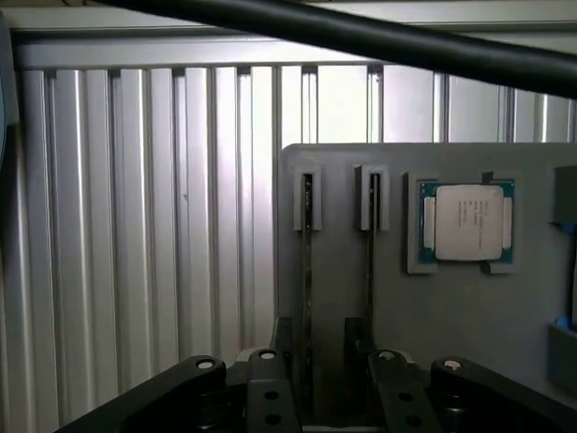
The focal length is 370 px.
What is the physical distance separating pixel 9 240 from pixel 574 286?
34.5 cm

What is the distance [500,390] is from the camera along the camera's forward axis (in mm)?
89

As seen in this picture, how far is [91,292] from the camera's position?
233 millimetres

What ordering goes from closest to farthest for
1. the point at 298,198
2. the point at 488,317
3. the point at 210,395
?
the point at 210,395 → the point at 298,198 → the point at 488,317

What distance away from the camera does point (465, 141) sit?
22.1cm

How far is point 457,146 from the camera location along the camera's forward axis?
0.708 feet

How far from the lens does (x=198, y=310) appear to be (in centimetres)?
23.2

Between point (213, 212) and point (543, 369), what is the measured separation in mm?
222

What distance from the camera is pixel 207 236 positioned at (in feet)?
0.753

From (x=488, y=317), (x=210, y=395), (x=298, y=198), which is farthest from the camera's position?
(x=488, y=317)

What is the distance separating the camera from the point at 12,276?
9.24 inches

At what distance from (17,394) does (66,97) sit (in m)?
0.194

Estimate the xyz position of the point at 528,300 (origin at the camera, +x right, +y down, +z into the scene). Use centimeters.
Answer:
(14.3, 5.0, 21.6)

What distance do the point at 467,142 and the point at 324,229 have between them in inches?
3.87

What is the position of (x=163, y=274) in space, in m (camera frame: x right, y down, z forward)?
(-0.079, 0.036, 0.232)

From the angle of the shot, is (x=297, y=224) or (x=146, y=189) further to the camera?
(x=146, y=189)

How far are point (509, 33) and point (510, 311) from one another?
0.548ft

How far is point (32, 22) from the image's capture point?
0.225 m

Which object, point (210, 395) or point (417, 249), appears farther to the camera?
point (417, 249)

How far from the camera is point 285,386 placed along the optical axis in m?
0.089

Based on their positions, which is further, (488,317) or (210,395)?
(488,317)

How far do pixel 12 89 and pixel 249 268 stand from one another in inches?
6.65

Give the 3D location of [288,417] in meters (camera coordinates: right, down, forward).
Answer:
(0.000, 0.042, 0.076)
